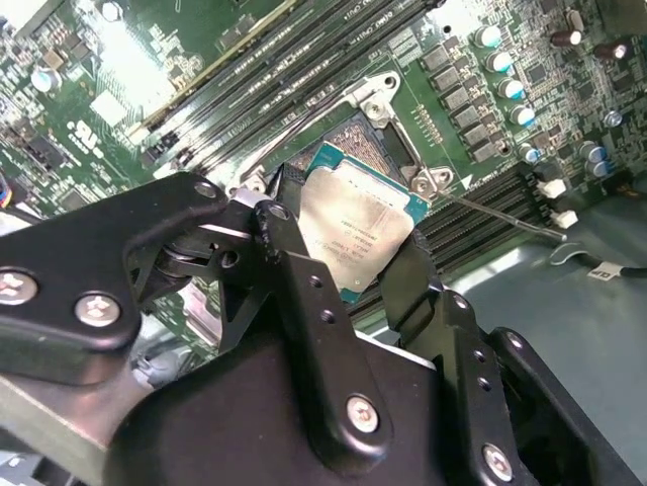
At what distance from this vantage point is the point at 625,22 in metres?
0.166

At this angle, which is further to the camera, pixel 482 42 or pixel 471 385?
pixel 482 42

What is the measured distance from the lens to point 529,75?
7.35 inches

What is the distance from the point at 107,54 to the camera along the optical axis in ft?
0.587

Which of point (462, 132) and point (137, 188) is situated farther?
point (462, 132)

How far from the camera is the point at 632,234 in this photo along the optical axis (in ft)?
0.634

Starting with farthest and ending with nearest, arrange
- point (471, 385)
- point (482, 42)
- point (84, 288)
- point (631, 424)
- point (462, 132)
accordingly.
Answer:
point (462, 132) → point (482, 42) → point (631, 424) → point (471, 385) → point (84, 288)

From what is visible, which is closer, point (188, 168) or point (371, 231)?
point (371, 231)

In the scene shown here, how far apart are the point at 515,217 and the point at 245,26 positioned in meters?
0.167

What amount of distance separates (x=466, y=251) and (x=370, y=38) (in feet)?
0.413

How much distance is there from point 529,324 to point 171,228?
0.177 metres

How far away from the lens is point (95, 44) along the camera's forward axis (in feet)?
0.581

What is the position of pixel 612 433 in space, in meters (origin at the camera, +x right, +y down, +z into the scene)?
(0.103, 0.069, 0.141)

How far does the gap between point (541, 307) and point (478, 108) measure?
103 mm

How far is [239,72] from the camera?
18.2cm

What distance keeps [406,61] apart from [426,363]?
14.2cm

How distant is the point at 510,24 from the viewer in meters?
0.177

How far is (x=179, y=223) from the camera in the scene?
9.2 cm

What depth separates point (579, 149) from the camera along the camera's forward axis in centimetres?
20.4

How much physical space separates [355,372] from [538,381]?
61 mm

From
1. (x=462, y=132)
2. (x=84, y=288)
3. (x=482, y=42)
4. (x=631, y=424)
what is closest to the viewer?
(x=84, y=288)

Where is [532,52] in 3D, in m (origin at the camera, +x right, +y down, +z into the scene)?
(0.097, -0.086, 0.182)

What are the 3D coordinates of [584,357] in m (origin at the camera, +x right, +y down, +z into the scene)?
(0.111, 0.050, 0.167)
